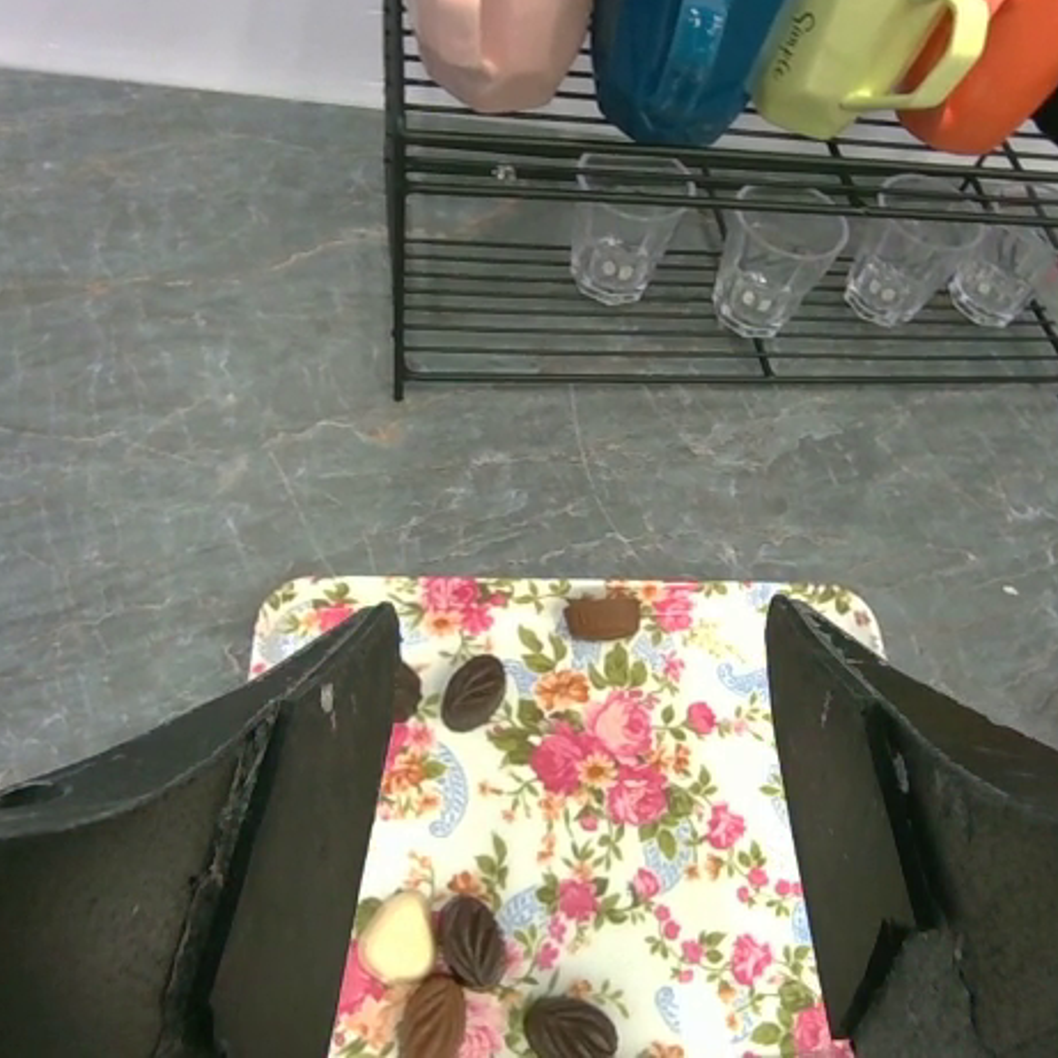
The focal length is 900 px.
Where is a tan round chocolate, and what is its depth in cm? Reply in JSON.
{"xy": [595, 620], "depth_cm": 42.3}
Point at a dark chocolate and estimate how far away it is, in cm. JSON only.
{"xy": [561, 1024], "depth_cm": 33.7}
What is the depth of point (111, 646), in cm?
39.1
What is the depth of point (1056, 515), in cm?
52.9
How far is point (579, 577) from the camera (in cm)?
45.0
